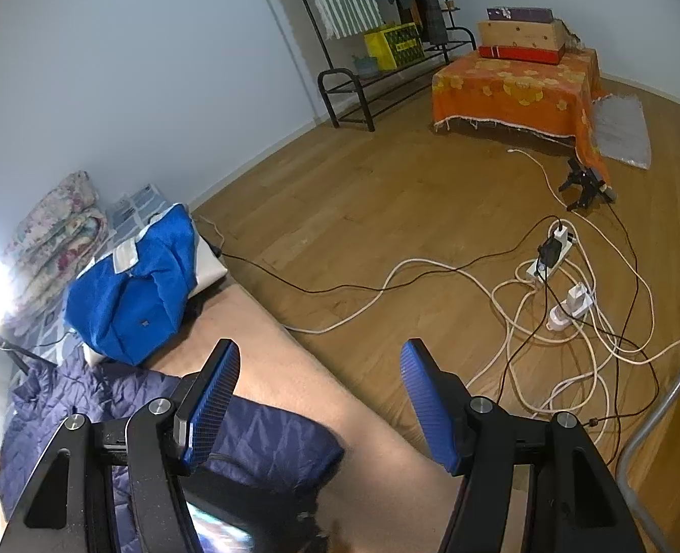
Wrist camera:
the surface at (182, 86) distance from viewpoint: 1228 millimetres
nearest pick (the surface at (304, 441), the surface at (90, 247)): the surface at (304, 441)
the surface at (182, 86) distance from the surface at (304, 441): 1670 millimetres
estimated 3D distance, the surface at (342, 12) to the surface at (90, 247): 1664 millimetres
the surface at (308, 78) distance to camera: 1693 millimetres
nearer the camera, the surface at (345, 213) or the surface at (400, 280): the surface at (400, 280)
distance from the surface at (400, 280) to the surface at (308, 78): 1590 millimetres
